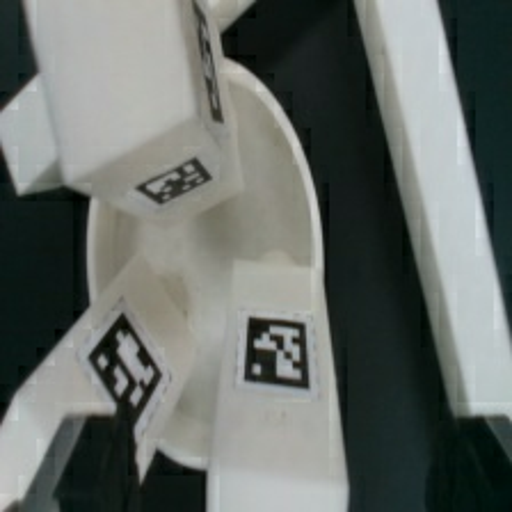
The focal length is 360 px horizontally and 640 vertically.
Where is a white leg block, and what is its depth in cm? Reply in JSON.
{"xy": [277, 444], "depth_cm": 9.4}
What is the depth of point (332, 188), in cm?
17.5
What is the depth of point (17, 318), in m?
0.192
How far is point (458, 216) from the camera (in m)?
0.143
